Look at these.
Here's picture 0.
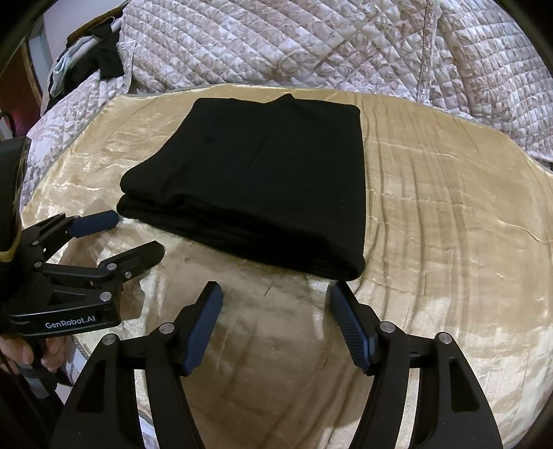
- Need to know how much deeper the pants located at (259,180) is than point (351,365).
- ~4.6 cm
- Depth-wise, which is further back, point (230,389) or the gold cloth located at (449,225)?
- the gold cloth located at (449,225)
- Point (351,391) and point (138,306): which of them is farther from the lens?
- point (138,306)
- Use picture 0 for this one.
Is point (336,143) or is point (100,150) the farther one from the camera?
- point (100,150)
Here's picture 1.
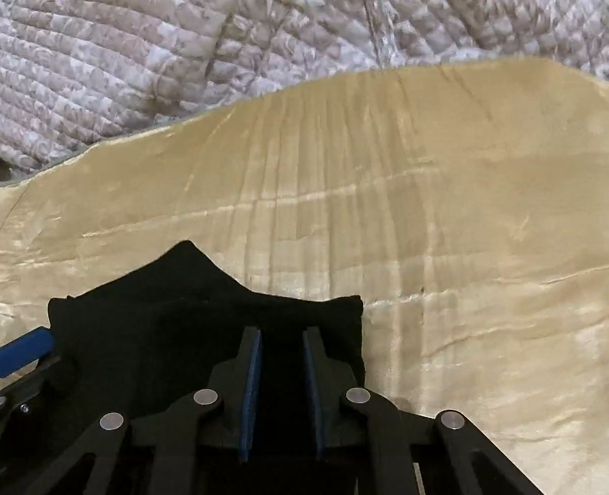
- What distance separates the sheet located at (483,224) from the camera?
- ~14.2 cm
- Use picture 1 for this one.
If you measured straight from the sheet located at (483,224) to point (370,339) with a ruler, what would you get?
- ~8.5 cm
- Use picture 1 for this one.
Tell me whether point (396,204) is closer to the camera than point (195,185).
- yep
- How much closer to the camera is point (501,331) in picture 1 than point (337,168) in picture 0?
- 3.0 cm
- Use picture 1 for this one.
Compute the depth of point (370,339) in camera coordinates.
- ~12.6 cm
